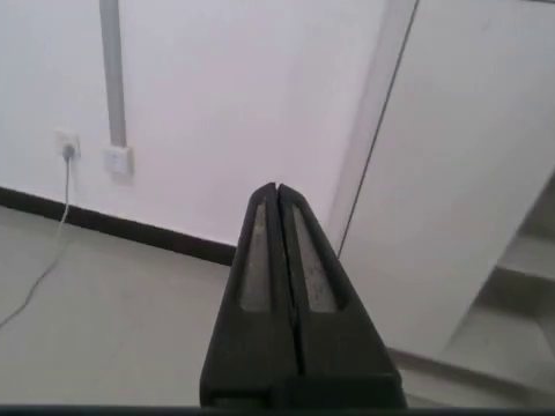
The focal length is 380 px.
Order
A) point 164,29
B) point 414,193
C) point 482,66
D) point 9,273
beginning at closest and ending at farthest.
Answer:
point 482,66 < point 414,193 < point 164,29 < point 9,273

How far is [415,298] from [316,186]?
0.376 metres

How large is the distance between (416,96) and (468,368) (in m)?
0.623

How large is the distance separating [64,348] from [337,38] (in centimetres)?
97.4

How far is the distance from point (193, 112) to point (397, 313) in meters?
0.676

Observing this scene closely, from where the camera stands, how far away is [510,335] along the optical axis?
0.925m

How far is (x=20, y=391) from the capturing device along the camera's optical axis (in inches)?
30.92

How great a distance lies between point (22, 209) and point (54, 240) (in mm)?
201

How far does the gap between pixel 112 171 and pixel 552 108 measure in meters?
1.020

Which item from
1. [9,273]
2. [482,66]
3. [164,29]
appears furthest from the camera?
[9,273]

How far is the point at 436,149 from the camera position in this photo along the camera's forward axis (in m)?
0.602

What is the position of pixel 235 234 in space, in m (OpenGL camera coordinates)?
(-0.121, -0.073, -1.048)

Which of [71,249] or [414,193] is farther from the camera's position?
[71,249]

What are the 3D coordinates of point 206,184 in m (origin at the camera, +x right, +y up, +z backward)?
(-0.204, 0.067, -1.053)

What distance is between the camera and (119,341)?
916 mm

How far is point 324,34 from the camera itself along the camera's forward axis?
0.822m

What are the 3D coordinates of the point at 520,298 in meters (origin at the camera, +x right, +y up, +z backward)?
(0.637, -0.239, -1.026)

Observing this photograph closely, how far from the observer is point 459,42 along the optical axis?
1.704 ft

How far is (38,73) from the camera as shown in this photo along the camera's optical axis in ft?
3.167

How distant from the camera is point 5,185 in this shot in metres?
1.182

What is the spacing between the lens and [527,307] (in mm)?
1003

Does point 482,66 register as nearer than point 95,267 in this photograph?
Yes

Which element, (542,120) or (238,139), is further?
(238,139)
